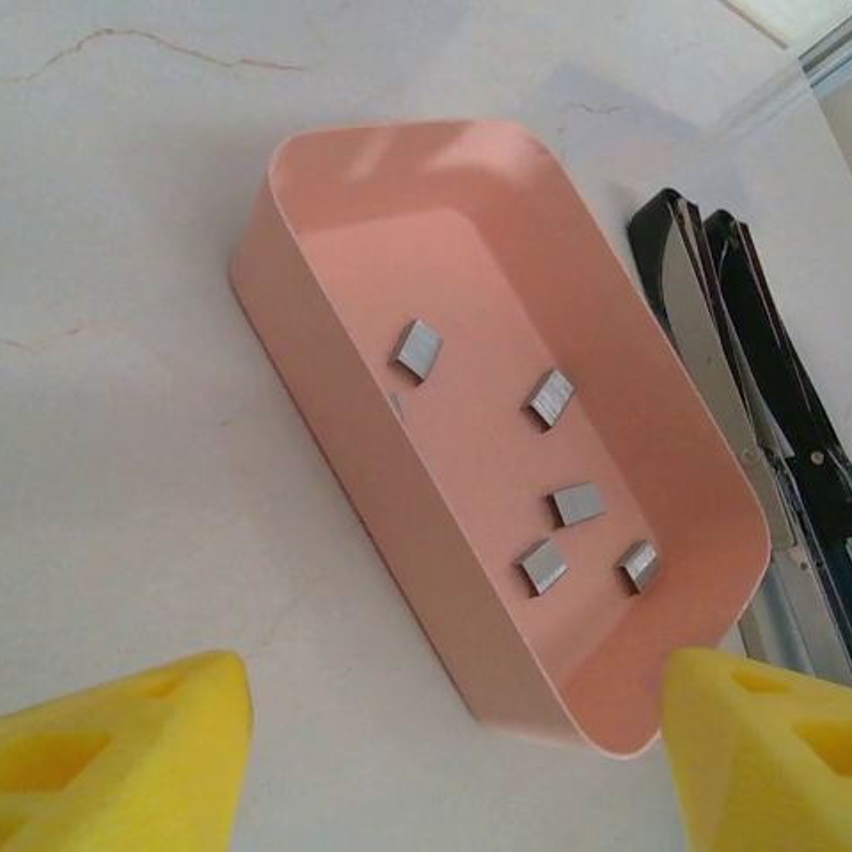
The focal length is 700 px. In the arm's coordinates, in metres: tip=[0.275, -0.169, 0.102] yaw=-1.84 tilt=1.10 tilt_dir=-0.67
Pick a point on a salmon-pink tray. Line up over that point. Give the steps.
Salmon-pink tray: at (323, 343)
Where the gripper would land: (216, 738)
Offset right in the image ≈ 0.000 m
Offset up in the image ≈ 0.087 m
Image right, in the arm's axes = (cos(yaw), sin(yaw)) = (cos(-1.84), sin(-1.84)) = (-0.266, -0.964)
Image up, in the arm's axes = (-sin(yaw), cos(yaw)) = (0.964, -0.266)
Move = offset right × image right + offset up × image up = 0.000 × (-0.266, -0.964) + 0.087 × (0.964, -0.266) = (0.084, -0.023) m
Goal = tip + move = (0.275, -0.169) + (0.084, -0.023) = (0.359, -0.192) m
Length of the move = √(0.084² + (-0.023)²) = 0.087 m
Already lined up (within 0.02 m)? 0.087 ≥ 0.02, so no
